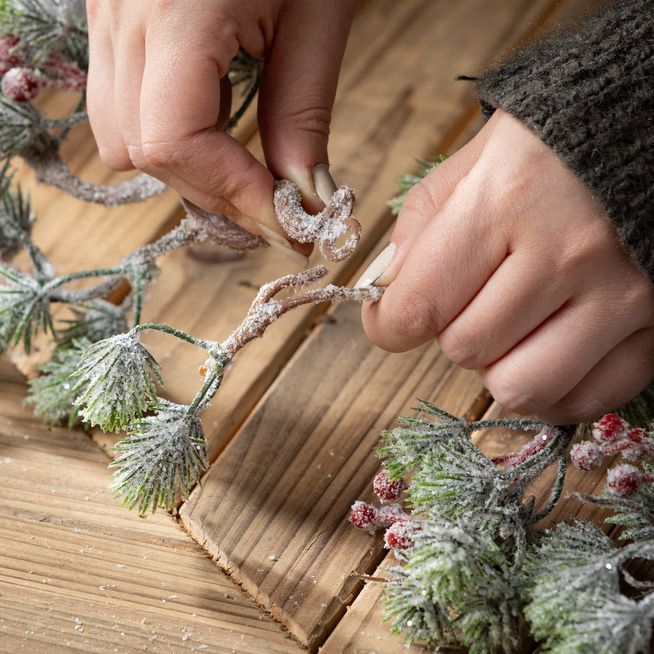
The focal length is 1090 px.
what is distance of the curled branch tip @ x=319, y=221 to the camera
(Unit: cm) Round it. -> 37 cm.
How far away does the berry cluster @ x=386, y=513 sit from the point where this was shot (cm)? Round it. -> 37 cm.
Distance of the brown branch @ x=280, y=307 from the lens (cm)? Round it. -> 35 cm.
